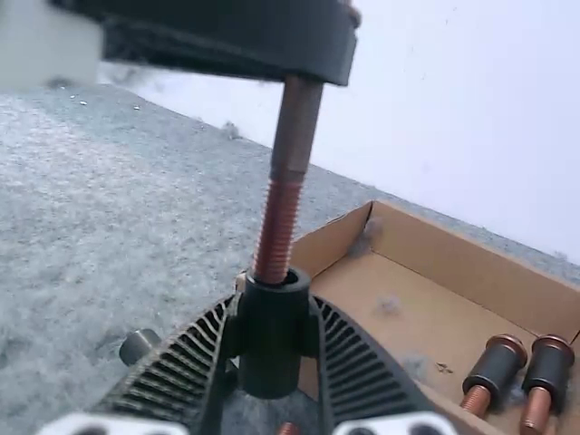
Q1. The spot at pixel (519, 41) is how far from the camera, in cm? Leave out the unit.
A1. 33.7

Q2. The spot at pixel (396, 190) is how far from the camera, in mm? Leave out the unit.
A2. 434

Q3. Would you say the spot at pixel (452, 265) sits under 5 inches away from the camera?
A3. no

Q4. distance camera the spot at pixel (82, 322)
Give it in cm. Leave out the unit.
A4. 20.0

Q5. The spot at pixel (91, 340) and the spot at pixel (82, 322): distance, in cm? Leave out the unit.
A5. 1.4

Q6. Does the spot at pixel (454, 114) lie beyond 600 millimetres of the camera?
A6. no

